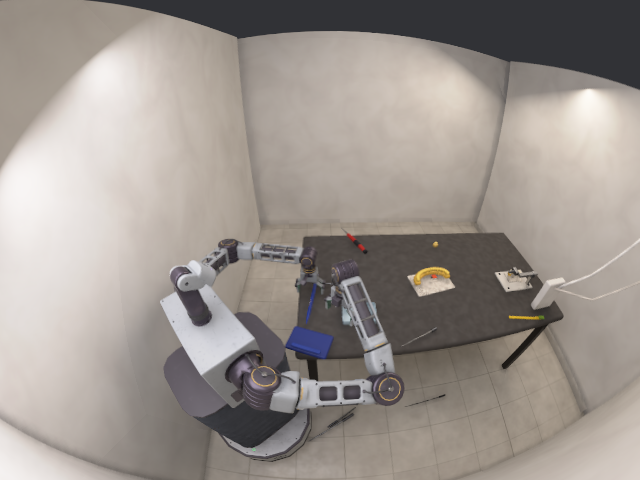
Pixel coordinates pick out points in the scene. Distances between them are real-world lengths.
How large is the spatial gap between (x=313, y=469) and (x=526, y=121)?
3.58m

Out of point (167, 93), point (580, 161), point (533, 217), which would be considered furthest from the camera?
point (533, 217)

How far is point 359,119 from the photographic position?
8.313 feet

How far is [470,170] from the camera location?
284.2 centimetres

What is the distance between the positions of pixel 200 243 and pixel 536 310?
218.3cm

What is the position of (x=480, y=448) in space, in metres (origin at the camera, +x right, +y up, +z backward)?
(1.092, -1.419, -1.093)

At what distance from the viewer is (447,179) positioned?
115.51 inches

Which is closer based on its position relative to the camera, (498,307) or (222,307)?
(222,307)

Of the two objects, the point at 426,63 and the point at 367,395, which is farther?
the point at 426,63

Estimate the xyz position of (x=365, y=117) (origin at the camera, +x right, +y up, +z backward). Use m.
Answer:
(0.488, 1.314, -2.519)

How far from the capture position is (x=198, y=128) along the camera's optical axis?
143.6 cm

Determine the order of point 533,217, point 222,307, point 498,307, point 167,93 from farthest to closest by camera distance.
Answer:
point 533,217, point 498,307, point 167,93, point 222,307

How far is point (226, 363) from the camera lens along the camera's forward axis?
598 millimetres

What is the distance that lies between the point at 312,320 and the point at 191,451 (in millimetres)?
1122

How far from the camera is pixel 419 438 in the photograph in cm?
125.4

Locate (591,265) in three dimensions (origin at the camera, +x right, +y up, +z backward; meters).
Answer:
(2.230, -0.209, -1.255)

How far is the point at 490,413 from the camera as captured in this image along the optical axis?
1286 mm

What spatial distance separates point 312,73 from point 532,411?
143.20 inches

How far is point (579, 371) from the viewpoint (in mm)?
1187

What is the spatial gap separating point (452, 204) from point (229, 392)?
3376mm

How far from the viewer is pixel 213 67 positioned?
151.7 centimetres

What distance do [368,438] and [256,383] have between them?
127.2 centimetres

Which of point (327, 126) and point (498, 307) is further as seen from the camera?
point (327, 126)
